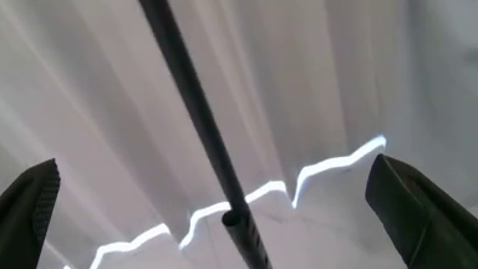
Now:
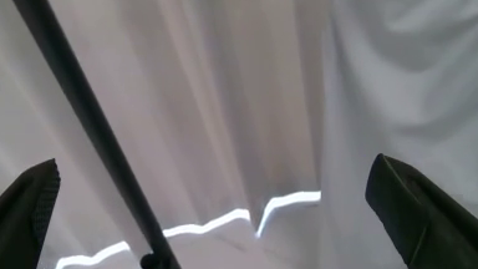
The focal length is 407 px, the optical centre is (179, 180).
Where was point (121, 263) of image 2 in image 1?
[159, 246]
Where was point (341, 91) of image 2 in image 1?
[400, 32]
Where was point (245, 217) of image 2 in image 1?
[280, 188]
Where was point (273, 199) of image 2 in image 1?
[304, 168]
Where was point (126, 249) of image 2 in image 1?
[164, 232]
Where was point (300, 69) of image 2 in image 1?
[327, 30]
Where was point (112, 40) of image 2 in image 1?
[139, 20]
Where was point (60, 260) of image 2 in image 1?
[99, 248]
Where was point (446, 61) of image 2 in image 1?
out of view
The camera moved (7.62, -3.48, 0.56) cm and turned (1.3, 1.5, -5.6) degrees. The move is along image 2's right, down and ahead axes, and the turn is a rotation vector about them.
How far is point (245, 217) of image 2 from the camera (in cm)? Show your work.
Match in image 1: (280, 188)
Lens distortion: small
With the camera's turn undone = (280, 188) rotated by (-1.3, -1.5, 5.6) degrees = (267, 206)
Disparity in x = 267 − 245 = 22 px
Pixels from centre = 267 − 179 = 88 px
Depth = (focal length × move right − pixels from centre × move ahead) / disparity = (407 × 7.62 − 88 × 0.56) / 22 = (3101.34 − 49.28) / 22 = 3052.06 / 22 = 138.7 cm
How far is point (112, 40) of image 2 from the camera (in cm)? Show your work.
Match in image 1: (139, 20)
Lens distortion: small
With the camera's turn undone = (139, 20) rotated by (-1.3, -1.5, 5.6) degrees = (144, 27)
Disparity in x = 144 − 112 = 32 px
Pixels from centre = 144 − 179 = -35 px
Depth = (focal length × move right − pixels from centre × move ahead) / disparity = (407 × 7.62 − (-35) × 0.56) / 32 = (3101.34 − (-19.6)) / 32 = 3120.94 / 32 = 97.5 cm
